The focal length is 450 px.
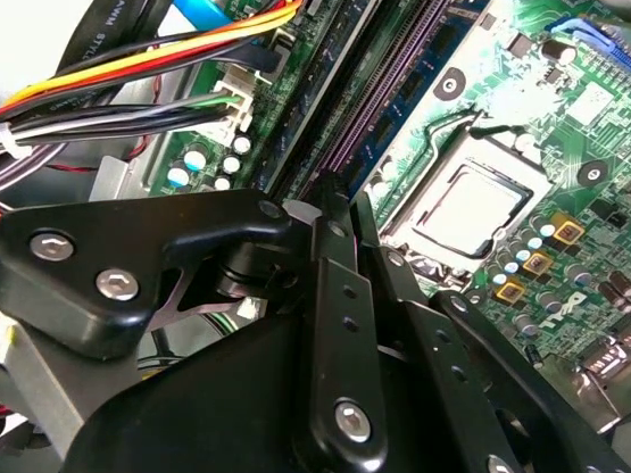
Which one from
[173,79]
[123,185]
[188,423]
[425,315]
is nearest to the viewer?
[188,423]

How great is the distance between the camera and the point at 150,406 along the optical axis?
0.062 metres

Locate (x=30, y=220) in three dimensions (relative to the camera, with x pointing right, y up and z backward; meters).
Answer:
(-0.049, 0.003, -0.075)

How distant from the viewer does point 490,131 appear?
0.170m

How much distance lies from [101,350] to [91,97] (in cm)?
7.0

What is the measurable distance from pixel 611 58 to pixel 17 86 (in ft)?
0.704

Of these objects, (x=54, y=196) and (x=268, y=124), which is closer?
(x=268, y=124)

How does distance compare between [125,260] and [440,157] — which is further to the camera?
[440,157]

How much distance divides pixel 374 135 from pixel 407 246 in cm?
5.5

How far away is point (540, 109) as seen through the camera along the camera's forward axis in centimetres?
16.7

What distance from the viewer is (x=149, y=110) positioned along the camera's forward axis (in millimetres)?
116

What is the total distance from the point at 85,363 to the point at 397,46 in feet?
0.427

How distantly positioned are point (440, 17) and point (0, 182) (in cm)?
13.8

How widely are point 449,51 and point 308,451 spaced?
0.123 meters

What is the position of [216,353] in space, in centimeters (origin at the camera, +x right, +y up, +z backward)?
(-1.7, -2.0, -7.7)

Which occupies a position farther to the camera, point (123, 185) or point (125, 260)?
point (123, 185)

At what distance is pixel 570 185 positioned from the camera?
186 mm

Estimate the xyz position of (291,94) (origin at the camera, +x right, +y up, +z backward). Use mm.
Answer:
(-8, 50, -157)

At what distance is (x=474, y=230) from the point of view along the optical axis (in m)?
0.189

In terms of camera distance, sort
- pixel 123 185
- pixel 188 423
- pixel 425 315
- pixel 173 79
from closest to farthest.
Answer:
pixel 188 423
pixel 425 315
pixel 173 79
pixel 123 185

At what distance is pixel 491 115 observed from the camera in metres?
0.167

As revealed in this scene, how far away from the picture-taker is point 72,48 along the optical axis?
101 mm

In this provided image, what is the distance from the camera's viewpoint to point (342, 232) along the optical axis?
0.132 meters
